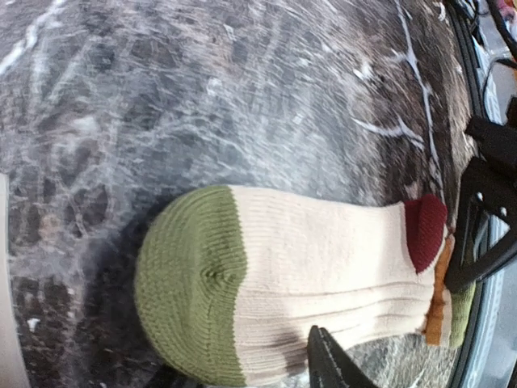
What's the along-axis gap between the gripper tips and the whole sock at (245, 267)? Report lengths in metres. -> 0.019 metres
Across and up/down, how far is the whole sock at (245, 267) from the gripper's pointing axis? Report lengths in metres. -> left: 0.005 metres, then up: 0.021 metres
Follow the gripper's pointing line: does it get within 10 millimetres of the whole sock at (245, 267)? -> no
